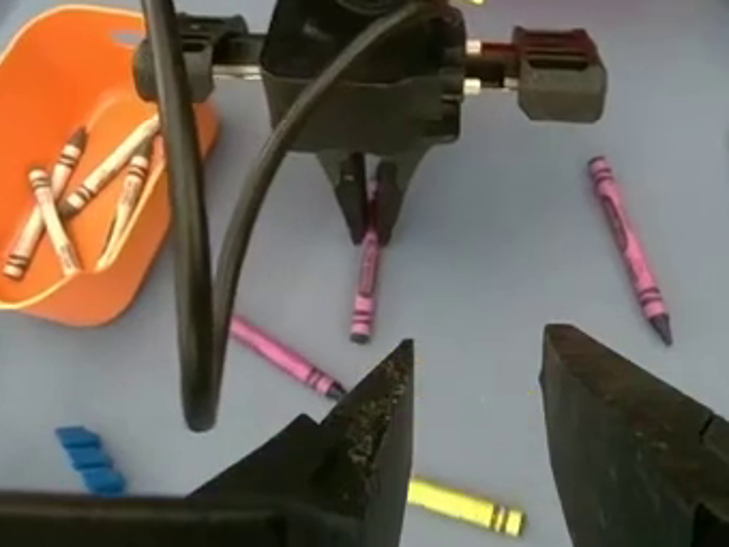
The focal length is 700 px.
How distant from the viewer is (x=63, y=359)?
34.9 centimetres

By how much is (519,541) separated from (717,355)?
110mm

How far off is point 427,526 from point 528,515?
4.0 centimetres

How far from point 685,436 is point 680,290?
0.805 feet

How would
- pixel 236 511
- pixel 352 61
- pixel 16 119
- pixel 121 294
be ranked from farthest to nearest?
pixel 16 119 → pixel 121 294 → pixel 352 61 → pixel 236 511

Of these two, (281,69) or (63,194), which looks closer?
(281,69)

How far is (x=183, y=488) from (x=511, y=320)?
161 millimetres

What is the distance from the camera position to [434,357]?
0.306 meters

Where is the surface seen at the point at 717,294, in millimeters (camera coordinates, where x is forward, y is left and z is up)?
(286, -149, -9)

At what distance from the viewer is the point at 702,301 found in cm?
28.7

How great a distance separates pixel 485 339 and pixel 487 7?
0.186 m

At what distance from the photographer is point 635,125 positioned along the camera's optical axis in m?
0.323

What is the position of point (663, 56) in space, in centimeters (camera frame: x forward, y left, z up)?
(33.4, -14.9, 10.8)

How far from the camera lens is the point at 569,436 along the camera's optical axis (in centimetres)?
8.9

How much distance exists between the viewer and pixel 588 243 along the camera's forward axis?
0.308 metres

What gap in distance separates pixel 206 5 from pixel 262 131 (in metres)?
0.106

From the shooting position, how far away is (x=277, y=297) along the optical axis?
0.334 meters

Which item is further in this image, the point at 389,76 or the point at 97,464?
the point at 97,464

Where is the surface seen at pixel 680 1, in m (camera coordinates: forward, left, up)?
(0.343, -0.163, 0.141)

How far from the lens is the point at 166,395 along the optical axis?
0.329m

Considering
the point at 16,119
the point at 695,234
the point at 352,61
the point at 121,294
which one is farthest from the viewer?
the point at 16,119

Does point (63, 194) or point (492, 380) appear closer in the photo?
point (492, 380)

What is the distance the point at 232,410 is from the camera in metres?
0.318
